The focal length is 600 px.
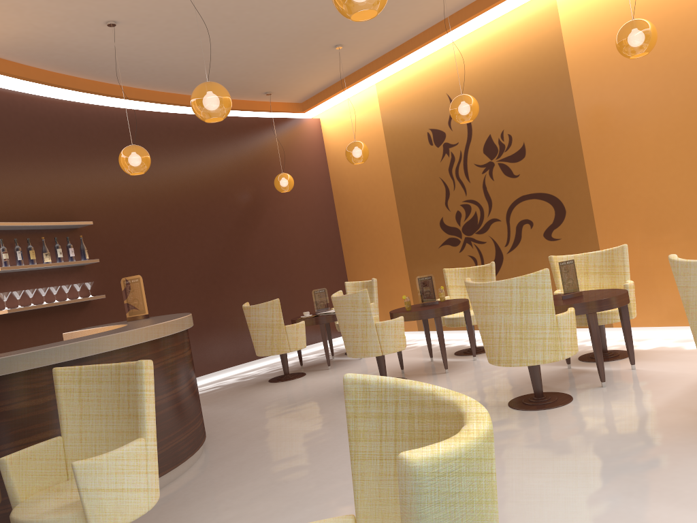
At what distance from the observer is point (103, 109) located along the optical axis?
768cm

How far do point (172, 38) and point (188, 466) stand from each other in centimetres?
449

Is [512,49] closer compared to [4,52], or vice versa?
[4,52]

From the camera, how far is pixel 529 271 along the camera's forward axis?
736cm

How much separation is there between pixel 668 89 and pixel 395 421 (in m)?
5.70

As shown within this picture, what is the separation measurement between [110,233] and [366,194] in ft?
12.8

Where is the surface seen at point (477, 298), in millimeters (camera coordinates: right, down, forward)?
(957, 275, 4477)

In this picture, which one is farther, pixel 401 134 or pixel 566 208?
pixel 401 134

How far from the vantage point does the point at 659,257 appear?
610cm

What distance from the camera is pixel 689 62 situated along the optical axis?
5.64 metres

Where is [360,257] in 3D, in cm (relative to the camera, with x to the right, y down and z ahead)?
(20, -6, 992)

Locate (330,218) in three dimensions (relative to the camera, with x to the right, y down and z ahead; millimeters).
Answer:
(-304, -730, 10188)

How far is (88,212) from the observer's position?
729cm

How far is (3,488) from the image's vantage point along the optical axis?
3.39 metres

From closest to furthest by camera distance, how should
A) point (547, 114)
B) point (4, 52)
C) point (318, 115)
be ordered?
point (4, 52), point (547, 114), point (318, 115)

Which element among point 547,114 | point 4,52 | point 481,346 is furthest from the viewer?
point 481,346

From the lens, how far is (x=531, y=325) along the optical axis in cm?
425

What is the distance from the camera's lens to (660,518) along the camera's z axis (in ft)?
8.38

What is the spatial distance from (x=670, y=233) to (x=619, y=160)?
0.91 m

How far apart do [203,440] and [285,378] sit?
8.97 ft

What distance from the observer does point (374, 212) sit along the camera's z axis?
9499 mm

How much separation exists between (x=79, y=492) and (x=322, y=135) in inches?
332

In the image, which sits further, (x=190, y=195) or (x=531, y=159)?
(x=190, y=195)
